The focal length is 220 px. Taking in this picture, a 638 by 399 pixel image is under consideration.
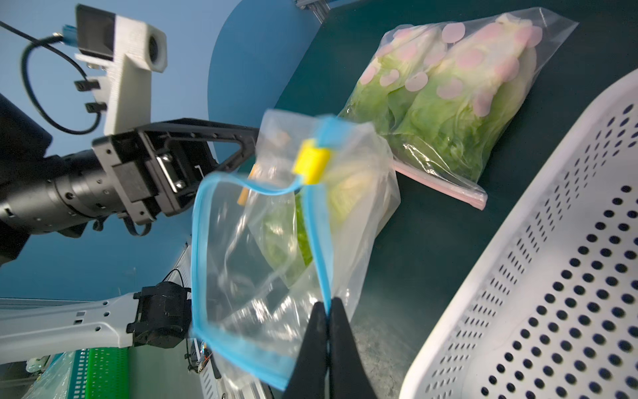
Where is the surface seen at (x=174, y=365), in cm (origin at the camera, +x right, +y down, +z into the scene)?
(-32.7, 37.7, 50.5)

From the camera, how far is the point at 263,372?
0.104 meters

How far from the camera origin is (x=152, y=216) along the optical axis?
189 mm

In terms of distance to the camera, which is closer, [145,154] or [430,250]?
[145,154]

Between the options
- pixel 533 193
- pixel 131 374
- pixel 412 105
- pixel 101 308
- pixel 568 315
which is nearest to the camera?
pixel 533 193

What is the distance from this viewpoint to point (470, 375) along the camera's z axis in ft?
0.677

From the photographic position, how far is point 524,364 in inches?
7.56

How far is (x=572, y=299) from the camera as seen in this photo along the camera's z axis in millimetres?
186

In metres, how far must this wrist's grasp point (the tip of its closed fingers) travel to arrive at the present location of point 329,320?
0.017

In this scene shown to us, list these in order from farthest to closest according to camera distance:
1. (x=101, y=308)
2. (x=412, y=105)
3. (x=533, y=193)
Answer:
1. (x=101, y=308)
2. (x=412, y=105)
3. (x=533, y=193)

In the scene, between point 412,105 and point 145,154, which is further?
point 412,105

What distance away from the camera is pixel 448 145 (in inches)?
9.14

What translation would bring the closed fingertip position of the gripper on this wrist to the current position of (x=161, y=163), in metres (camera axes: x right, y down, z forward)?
(-0.125, -0.068, 0.080)

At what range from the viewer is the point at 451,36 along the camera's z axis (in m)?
0.266

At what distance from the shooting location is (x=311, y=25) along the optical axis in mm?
724

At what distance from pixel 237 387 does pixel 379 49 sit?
0.534 m

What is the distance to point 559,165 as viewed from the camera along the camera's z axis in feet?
0.522

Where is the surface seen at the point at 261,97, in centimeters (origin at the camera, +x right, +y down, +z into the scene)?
(-18.3, -26.7, 71.0)

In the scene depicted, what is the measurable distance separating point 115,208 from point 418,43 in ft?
1.214

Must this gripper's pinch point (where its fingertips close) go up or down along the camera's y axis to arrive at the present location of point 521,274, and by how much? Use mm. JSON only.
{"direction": "down", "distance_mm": 23}

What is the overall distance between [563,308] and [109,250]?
894 mm

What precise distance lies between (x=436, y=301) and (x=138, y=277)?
824 mm

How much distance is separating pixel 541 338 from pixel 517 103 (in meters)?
0.214

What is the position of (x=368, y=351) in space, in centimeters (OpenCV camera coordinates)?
(6.1, 18.8, 27.4)

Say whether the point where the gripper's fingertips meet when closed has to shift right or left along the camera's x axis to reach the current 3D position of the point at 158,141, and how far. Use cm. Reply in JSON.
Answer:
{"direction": "left", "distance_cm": 12.8}

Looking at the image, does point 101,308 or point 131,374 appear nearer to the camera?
point 101,308

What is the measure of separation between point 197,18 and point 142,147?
54.5 centimetres
